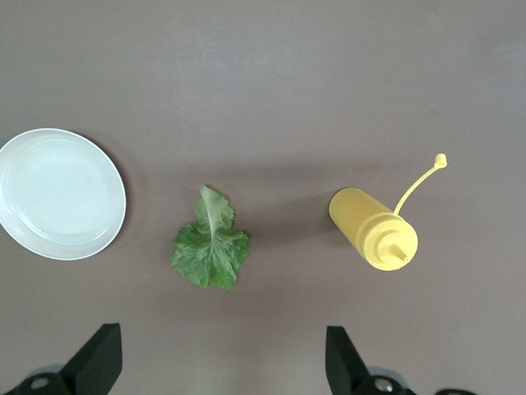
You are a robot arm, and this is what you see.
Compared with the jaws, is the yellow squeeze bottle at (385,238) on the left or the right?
Measured against the claw, the yellow squeeze bottle at (385,238) lies right.
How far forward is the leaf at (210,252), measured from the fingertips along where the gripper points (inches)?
To be level with the leaf at (210,252), the gripper must still advance 14.6 inches.
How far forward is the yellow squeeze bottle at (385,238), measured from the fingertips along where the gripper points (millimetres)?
Depth-wise, along the approach, the yellow squeeze bottle at (385,238) lies in front of the fingers by 211 millimetres.
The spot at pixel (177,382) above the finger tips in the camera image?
No.
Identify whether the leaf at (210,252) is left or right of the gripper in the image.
For alignment with the leaf at (210,252), the direction of travel is left.
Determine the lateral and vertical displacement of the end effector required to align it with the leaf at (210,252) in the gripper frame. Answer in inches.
Aligning the claw with the leaf at (210,252) in the tool frame takes 1.8 inches left and 2.0 inches down.
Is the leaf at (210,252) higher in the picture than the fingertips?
Yes.
